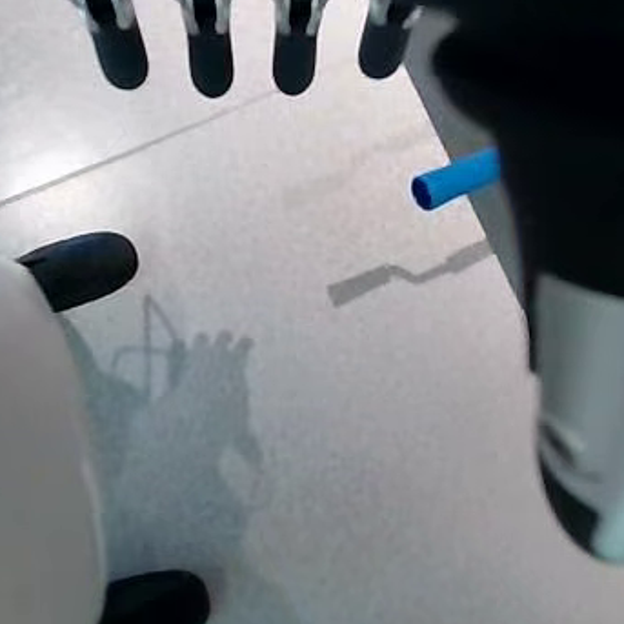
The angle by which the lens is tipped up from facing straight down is 16 degrees.
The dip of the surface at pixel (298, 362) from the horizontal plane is 0 degrees.
